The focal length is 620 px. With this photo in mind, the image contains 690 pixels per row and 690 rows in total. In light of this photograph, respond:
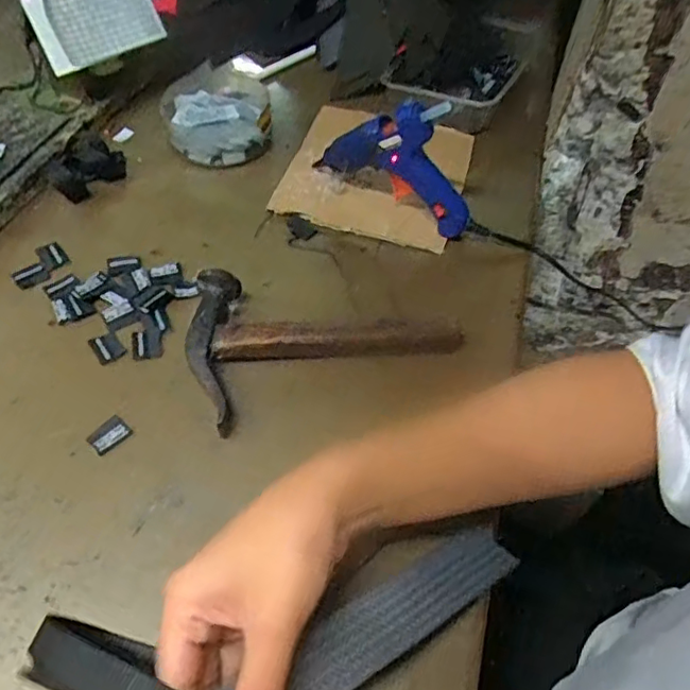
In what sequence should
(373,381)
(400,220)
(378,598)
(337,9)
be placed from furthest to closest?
(337,9)
(400,220)
(373,381)
(378,598)

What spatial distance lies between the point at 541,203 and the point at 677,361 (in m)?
0.319

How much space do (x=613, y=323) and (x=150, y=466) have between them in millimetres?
447

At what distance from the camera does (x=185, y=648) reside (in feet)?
0.843

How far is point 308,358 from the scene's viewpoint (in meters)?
0.427

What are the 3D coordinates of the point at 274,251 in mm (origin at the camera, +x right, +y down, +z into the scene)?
(-58, -77, 504)

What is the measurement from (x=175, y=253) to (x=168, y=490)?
0.661 ft

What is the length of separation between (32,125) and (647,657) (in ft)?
2.010

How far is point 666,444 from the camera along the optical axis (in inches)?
12.78

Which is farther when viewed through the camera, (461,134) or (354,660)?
(461,134)

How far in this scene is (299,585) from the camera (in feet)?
0.855

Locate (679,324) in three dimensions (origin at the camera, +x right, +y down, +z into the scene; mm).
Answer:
(311, -19, 572)

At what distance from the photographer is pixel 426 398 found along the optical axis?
433mm

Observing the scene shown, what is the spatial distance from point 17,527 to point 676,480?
0.362 meters

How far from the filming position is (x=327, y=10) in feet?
2.345

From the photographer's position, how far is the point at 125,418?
0.401m

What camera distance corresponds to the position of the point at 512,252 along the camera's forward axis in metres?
0.500

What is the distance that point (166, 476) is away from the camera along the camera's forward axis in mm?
381

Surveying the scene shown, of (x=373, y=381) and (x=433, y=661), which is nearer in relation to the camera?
(x=433, y=661)

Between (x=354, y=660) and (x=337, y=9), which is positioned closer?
(x=354, y=660)

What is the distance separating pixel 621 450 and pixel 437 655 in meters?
0.143

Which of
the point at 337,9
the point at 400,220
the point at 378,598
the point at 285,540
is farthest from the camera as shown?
the point at 337,9

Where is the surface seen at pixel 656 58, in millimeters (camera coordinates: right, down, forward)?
(208, -191, 411)
